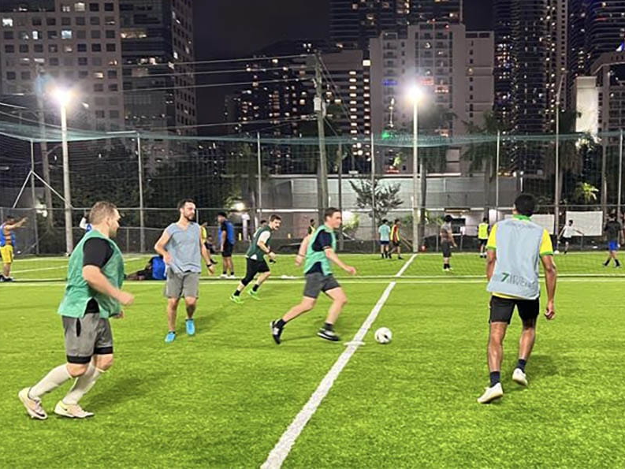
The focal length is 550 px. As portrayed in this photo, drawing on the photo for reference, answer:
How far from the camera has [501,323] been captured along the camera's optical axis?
18.6ft

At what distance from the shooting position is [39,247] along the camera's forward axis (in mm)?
32543

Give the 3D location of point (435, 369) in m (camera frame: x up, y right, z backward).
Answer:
(-1.68, 1.54, -6.93)

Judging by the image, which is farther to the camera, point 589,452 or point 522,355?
point 522,355

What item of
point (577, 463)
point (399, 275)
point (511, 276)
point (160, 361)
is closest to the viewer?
point (577, 463)

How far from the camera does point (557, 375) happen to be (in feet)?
21.7

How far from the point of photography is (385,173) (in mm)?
70055

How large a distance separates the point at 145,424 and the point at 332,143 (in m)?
29.3

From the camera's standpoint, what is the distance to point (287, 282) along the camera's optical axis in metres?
17.2

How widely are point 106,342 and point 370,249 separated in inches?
1212

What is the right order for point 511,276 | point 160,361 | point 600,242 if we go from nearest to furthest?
point 511,276, point 160,361, point 600,242

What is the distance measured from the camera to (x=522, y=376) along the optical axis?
20.0ft

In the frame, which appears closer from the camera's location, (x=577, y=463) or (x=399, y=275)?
(x=577, y=463)

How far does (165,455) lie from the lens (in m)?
4.54

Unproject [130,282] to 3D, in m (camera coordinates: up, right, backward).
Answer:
(-1.54, -5.85, -17.83)

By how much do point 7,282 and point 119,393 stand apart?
46.0 ft

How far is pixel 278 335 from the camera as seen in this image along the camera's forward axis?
8.45 meters

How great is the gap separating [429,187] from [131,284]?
46181 mm

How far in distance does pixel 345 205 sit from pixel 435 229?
12265 mm

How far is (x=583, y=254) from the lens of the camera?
93.7 feet

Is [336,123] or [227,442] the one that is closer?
[227,442]

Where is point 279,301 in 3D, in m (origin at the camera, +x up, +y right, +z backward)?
(-1.58, -0.78, -13.11)

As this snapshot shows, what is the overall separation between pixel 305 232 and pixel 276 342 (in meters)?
40.4
